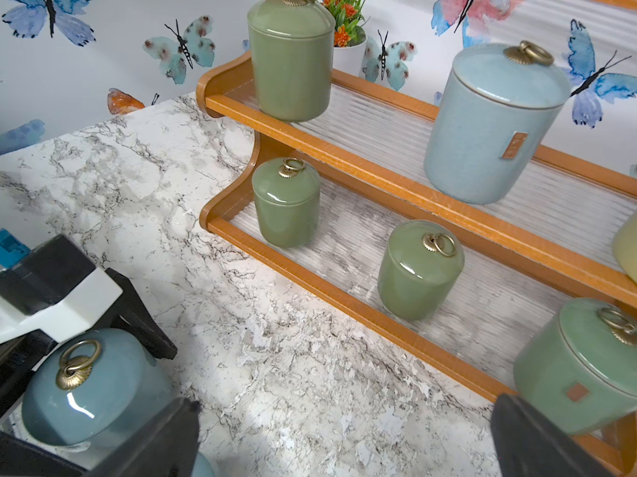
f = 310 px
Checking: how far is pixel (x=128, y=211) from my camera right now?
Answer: ~43.4cm
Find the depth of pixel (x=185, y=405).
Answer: ~9.3cm
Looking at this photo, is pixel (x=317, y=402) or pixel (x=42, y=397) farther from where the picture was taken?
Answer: pixel (x=317, y=402)
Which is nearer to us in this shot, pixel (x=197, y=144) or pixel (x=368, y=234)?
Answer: pixel (x=368, y=234)
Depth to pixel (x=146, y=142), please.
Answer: ~52.7cm
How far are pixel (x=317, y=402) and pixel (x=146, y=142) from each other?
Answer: ~46.2cm
